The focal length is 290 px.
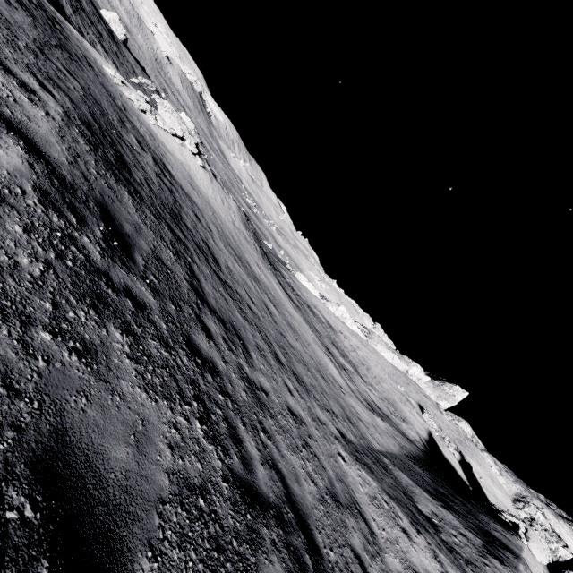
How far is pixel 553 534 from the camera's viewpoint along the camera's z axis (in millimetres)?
30312

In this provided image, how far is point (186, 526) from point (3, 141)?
4.78 m

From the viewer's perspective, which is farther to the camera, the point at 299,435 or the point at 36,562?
the point at 299,435

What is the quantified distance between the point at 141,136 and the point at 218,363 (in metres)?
11.6

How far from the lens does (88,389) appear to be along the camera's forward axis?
2.53 m

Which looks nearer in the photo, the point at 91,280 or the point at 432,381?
the point at 91,280

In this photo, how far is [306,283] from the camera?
38188 millimetres

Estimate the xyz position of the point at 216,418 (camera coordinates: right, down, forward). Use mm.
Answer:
(-1039, 1952, 4234)

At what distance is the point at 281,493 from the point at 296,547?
0.71 metres

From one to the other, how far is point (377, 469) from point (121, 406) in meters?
11.6

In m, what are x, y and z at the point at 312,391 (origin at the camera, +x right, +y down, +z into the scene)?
(1.04, 4.13, 11.23)

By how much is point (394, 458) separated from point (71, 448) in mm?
16517

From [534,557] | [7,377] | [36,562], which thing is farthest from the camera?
[534,557]

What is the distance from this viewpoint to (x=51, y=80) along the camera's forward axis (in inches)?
256

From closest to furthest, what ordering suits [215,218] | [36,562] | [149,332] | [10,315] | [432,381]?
[36,562], [10,315], [149,332], [215,218], [432,381]

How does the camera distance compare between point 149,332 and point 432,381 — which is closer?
point 149,332

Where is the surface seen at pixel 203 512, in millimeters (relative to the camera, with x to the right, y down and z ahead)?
(-850, 2321, 2941)

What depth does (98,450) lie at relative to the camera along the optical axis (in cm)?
229

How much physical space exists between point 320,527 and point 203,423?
354cm

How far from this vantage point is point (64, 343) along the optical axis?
2.58 m

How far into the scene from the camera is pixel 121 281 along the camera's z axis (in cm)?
401

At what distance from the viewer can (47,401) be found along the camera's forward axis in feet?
7.04

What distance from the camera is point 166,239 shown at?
6797mm
